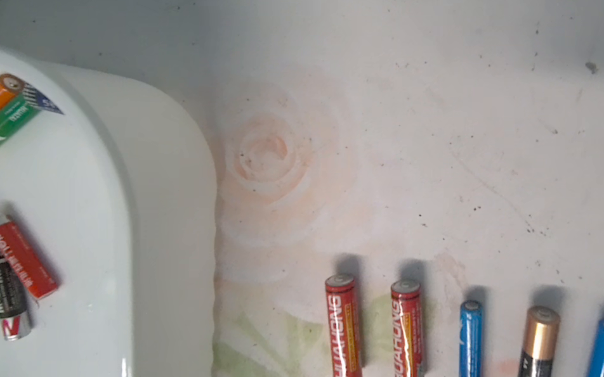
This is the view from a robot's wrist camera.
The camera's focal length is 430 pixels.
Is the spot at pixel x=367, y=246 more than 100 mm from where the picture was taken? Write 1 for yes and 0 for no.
1
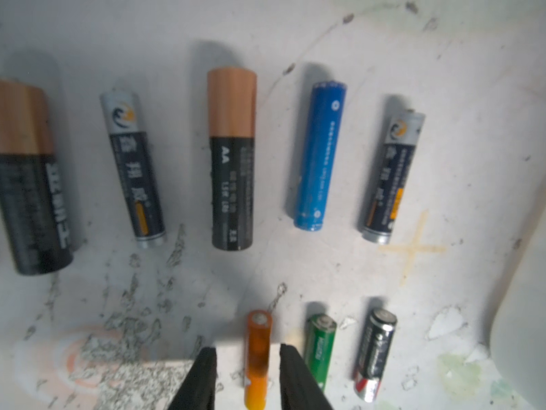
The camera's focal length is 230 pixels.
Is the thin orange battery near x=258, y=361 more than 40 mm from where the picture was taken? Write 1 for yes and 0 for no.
1
